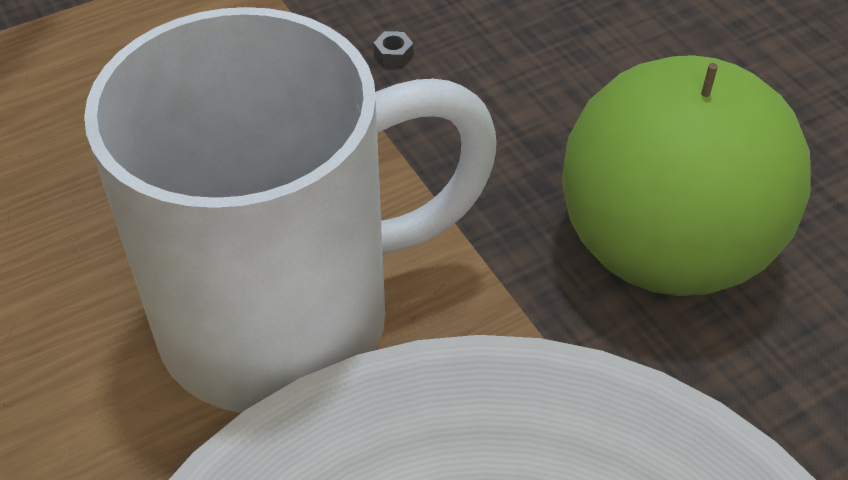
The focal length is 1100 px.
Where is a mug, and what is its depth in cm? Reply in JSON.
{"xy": [282, 248], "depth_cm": 26.2}
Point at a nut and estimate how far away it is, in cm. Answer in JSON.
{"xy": [393, 49], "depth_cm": 41.7}
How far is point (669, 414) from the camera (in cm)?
29.6
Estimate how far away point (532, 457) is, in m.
0.298
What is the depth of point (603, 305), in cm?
34.1
